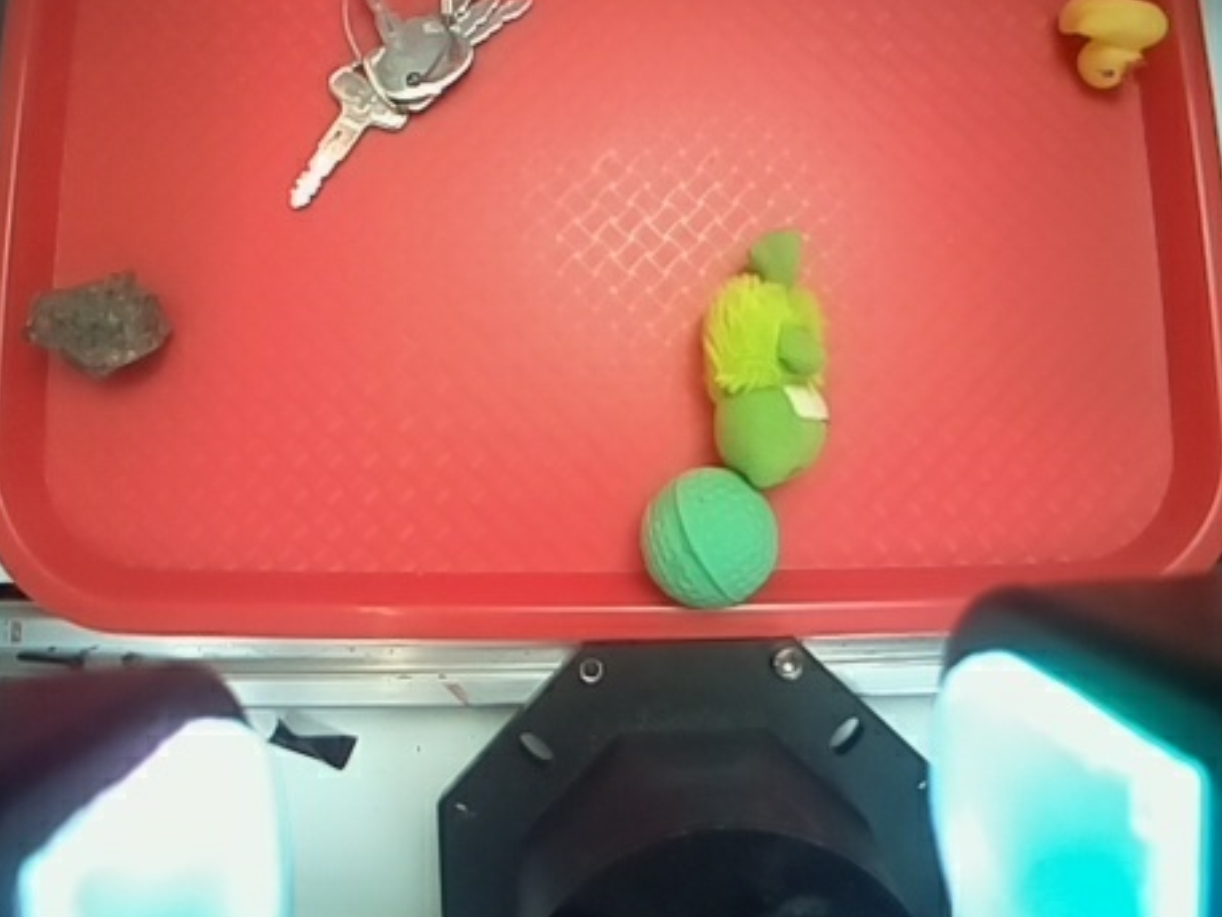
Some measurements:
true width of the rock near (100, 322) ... 0.042 m
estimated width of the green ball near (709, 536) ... 0.038 m
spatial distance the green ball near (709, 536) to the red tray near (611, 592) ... 0.039 m
